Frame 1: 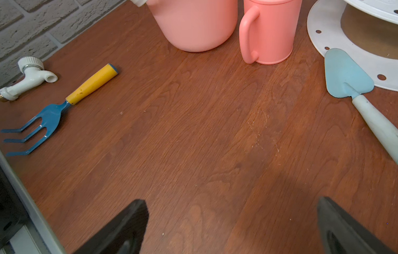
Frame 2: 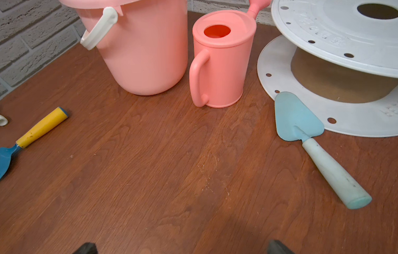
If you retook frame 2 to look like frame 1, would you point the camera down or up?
down
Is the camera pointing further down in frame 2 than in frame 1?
no
